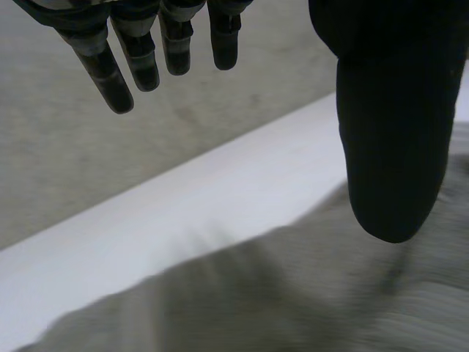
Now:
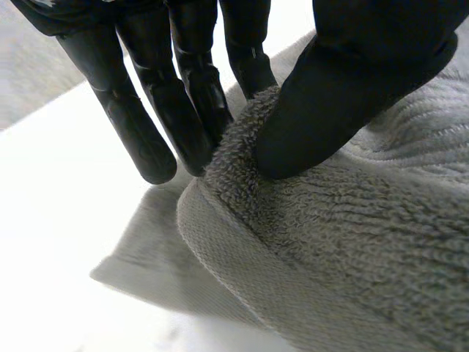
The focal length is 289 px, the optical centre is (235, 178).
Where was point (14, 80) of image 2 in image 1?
out of view
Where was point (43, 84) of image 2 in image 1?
[22, 223]
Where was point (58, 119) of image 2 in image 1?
[23, 268]
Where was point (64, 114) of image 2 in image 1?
[30, 263]
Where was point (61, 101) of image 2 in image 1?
[35, 243]
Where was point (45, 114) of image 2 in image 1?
[14, 257]
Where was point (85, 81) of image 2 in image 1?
[64, 220]
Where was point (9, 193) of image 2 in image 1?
out of view
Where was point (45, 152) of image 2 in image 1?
out of view
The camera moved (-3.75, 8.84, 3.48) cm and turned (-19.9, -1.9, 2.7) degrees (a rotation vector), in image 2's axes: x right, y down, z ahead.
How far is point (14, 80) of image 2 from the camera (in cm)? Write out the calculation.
In image 1: out of view, so can't triangulate
Estimated depth ≈ 53.3 cm
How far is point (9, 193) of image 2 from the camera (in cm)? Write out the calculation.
In image 1: out of view, so can't triangulate
Estimated depth ≈ 32.8 cm
